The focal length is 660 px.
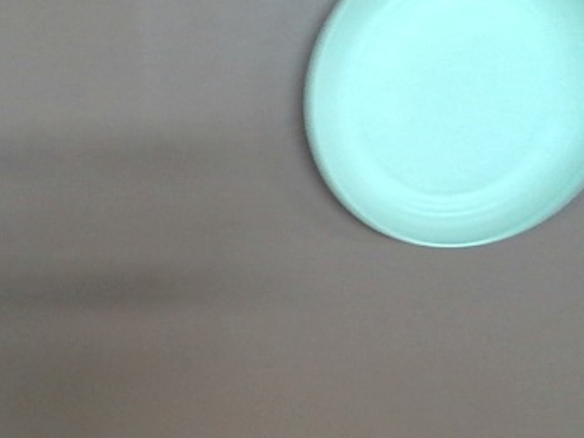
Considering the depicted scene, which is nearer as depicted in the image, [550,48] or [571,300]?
[550,48]

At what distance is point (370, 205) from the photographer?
530 mm

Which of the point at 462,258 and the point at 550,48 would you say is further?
the point at 462,258

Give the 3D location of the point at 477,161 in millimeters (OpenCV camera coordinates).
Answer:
(141, -43, 533)

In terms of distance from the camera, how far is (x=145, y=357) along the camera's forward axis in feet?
1.857

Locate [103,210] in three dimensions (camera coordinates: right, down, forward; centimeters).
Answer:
(-15.6, -0.7, 53.5)

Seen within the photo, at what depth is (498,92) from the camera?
0.523m

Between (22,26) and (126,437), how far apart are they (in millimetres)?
363

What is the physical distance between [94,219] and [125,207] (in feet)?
0.093

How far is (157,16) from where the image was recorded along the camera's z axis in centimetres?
50.5

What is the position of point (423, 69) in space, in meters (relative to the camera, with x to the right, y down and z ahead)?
(0.096, -0.110, 0.518)

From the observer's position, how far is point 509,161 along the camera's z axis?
53.3 centimetres

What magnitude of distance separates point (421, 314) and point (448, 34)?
220 millimetres

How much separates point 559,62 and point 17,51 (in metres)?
0.407

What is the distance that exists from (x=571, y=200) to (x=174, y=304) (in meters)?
0.330

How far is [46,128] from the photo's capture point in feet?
1.704

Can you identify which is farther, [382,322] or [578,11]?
[382,322]

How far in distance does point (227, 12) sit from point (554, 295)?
34.7 cm

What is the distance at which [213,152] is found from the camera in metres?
0.529

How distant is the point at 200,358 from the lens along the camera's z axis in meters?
0.568

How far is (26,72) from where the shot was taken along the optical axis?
20.05 inches
